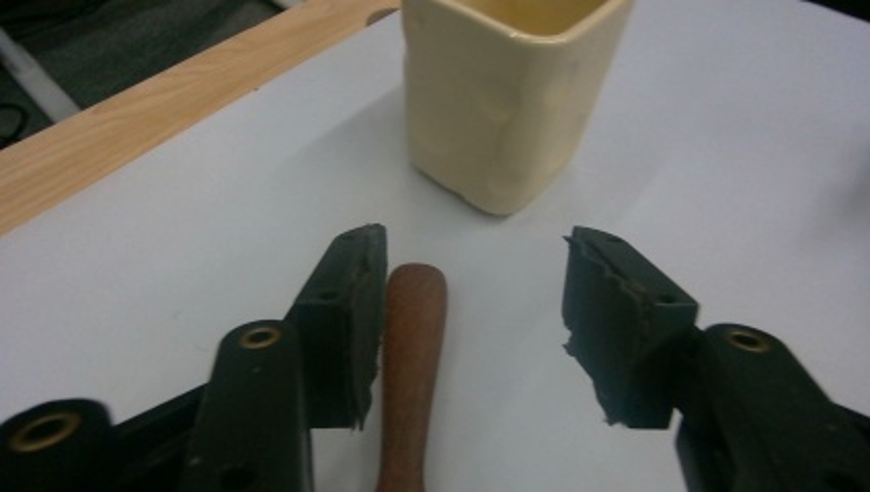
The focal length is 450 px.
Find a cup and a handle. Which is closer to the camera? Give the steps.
Cup: pixel (509, 58), depth ~ 16.8 cm
Handle: pixel (415, 285), depth ~ 20.6 cm
Compare the depths: 16.8 < 20.6
Closer to the camera: cup
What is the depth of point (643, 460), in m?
0.18
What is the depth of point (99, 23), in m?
1.41
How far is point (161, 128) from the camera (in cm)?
31.2
